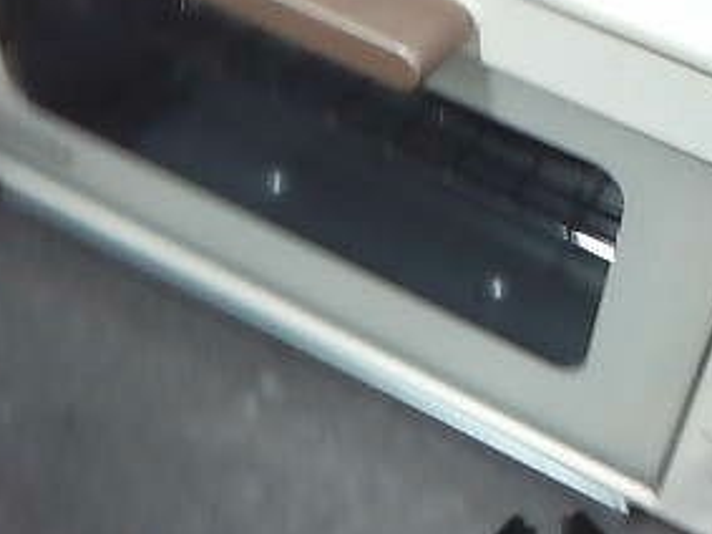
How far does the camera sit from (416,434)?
41.1cm

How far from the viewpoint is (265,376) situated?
0.429 metres

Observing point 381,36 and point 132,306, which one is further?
point 132,306

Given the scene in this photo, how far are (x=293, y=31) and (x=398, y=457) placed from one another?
0.185 m

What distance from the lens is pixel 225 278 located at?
1.383ft

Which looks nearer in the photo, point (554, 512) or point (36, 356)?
point (554, 512)

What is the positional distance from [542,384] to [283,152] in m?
0.111

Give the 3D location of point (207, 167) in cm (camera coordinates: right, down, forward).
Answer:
(-4.9, -3.3, 39.4)

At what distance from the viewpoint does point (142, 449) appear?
408 millimetres

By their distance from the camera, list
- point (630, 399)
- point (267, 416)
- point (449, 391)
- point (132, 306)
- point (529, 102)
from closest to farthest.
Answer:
point (529, 102), point (630, 399), point (449, 391), point (267, 416), point (132, 306)

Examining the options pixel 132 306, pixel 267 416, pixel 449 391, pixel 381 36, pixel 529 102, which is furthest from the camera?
pixel 132 306

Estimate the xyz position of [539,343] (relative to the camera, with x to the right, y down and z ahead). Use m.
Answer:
(0.056, 0.024, 0.345)

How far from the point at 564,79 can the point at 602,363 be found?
0.102 m

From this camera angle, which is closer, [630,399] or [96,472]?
[630,399]

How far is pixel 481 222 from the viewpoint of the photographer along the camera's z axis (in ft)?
1.080

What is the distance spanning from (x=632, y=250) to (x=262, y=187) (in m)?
0.138

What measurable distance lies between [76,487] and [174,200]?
10.2 cm

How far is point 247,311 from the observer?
42.4 cm

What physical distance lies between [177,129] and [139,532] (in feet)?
0.437

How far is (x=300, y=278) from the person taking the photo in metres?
0.398

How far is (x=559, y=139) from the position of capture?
0.926 feet

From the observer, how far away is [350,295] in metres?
0.388

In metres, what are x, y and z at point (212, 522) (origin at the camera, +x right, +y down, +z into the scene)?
(-0.047, 0.085, 0.389)
